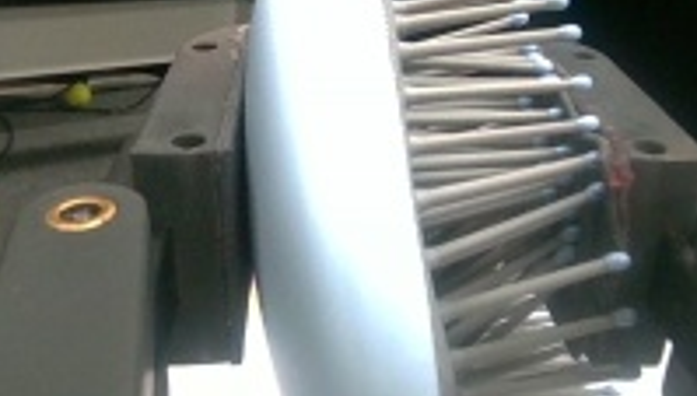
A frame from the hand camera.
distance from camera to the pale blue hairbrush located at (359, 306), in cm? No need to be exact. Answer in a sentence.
The range from the camera to the pale blue hairbrush located at (359, 306) is 8cm.
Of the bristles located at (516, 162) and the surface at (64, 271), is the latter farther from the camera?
no
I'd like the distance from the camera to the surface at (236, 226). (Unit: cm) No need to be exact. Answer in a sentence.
Relative to the camera, the surface at (236, 226) sits at a depth of 9cm.
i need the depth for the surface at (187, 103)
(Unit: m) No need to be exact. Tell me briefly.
Measured from the camera, the surface at (187, 103) is 0.09m away.
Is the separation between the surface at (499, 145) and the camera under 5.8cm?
no
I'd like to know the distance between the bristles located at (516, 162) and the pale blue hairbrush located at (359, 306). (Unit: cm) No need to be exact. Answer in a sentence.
Between the bristles located at (516, 162) and the pale blue hairbrush located at (359, 306), the distance is 3cm.
